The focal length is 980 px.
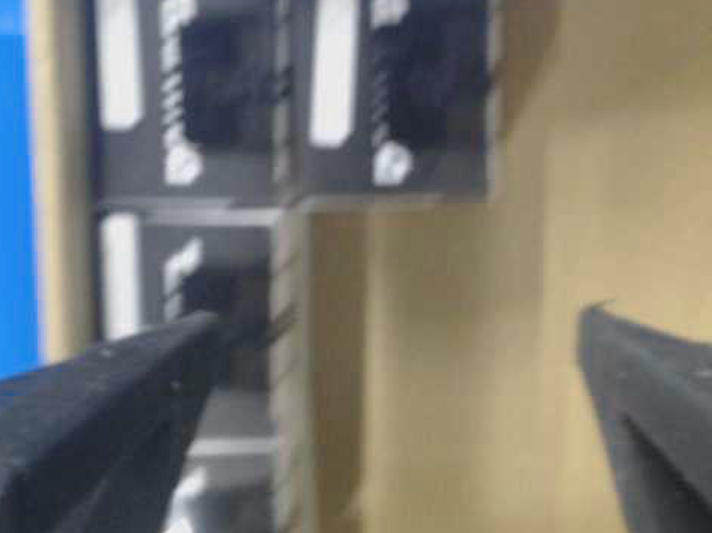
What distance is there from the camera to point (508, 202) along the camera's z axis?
28.5cm

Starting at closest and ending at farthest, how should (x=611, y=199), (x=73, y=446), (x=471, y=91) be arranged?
1. (x=73, y=446)
2. (x=471, y=91)
3. (x=611, y=199)

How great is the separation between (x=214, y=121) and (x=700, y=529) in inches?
5.89

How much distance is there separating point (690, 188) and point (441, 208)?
0.234 ft

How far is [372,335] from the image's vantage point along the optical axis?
11.60 inches

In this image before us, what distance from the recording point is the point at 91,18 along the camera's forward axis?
23.0 cm

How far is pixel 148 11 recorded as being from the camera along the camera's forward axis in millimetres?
227

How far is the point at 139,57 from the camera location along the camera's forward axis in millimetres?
230

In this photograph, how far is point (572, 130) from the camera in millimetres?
280

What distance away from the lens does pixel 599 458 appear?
297 mm

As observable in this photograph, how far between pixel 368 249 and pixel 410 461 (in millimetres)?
68

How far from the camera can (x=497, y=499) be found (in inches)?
11.87

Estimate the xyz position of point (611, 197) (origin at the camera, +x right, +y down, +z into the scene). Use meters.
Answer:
(0.074, -0.020, 0.283)

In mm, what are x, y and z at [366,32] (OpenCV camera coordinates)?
(2, -53, 225)

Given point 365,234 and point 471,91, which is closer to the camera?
point 471,91

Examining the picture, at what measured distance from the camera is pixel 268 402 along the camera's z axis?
0.818 feet

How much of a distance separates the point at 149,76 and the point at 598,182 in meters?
0.130

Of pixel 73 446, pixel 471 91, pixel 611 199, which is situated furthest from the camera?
pixel 611 199

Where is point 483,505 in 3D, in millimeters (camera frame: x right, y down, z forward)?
(40, 75, 302)

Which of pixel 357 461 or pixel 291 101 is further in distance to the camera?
pixel 357 461

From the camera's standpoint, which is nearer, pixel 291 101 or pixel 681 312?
pixel 291 101

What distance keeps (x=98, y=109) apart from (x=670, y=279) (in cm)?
16.6

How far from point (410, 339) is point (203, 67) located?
0.108m
